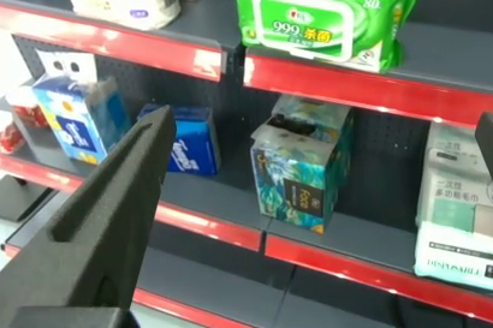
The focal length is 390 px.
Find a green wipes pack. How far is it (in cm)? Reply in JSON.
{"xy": [318, 7], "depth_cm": 43.1}
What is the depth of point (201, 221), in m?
0.920
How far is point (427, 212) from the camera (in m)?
0.728
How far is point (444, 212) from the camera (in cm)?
72.1
